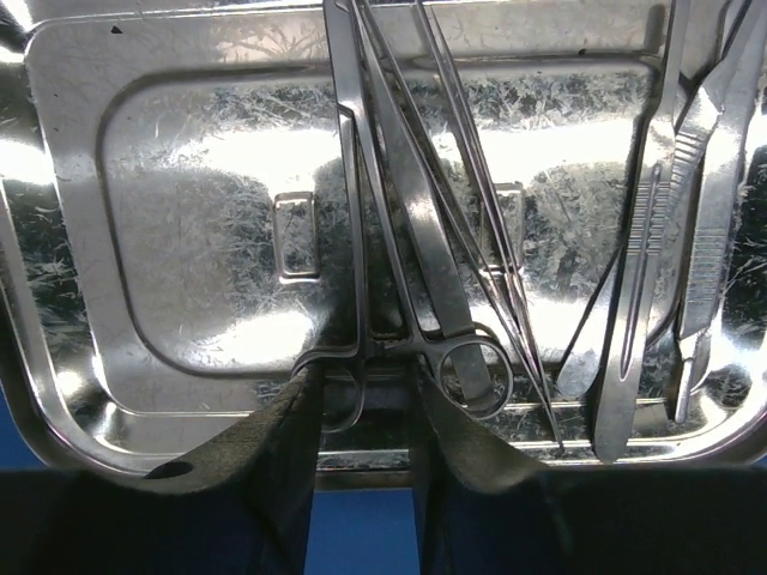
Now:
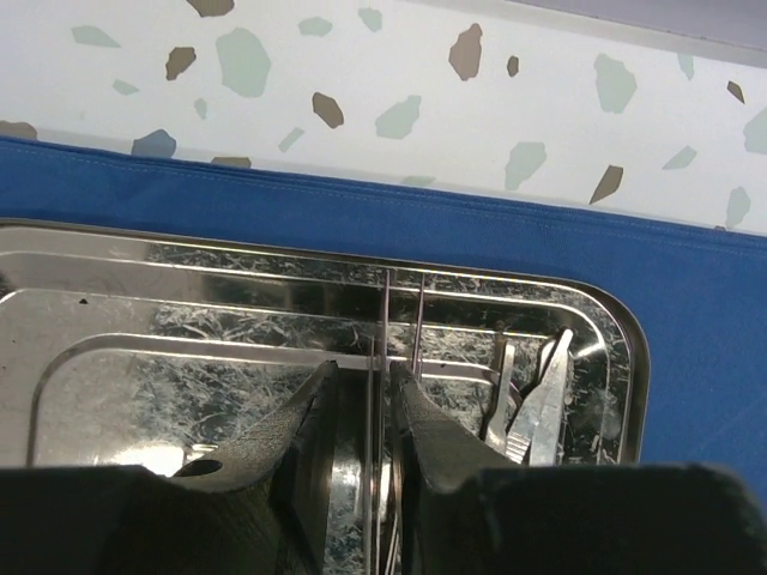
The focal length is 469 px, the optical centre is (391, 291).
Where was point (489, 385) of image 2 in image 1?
[648, 71]
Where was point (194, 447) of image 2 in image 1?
[281, 201]
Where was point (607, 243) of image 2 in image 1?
out of view
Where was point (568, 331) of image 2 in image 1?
out of view
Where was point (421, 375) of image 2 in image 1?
[553, 67]
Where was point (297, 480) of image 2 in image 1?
on the gripper
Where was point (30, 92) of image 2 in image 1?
out of view
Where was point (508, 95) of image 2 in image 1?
out of view
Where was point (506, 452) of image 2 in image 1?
[673, 162]
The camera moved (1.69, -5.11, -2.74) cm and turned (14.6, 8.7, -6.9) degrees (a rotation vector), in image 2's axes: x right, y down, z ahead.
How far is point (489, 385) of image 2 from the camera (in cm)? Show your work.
Match in image 1: (648, 71)
Lens distortion: small
With the camera's turn undone = (648, 71) rotated by (-14.6, -8.7, 6.9) degrees = (562, 237)
Shift in y = 237 - 385 = -148 px
Pixels from centre = 237 - 291 = -54 px
Depth = (focal length * move down - pixels from centre * move ahead) / shift = (469 * (-5.11) - (-54) * (-2.74)) / (-148) = (-2396.59 - 147.96) / (-148) = -2544.55 / (-148) = 17.2 cm
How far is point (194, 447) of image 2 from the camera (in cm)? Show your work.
Match in image 1: (281, 201)
Lens distortion: small
With the camera's turn undone = (281, 201) rotated by (-14.6, -8.7, 6.9) degrees = (210, 303)
Shift in y = 303 - 447 = -144 px
Pixels from centre = 303 - 291 = 12 px
Depth = (focal length * move down - pixels from centre * move ahead) / shift = (469 * (-5.11) - 12 * (-2.74)) / (-144) = (-2396.59 - (-32.88)) / (-144) = -2363.71 / (-144) = 16.4 cm
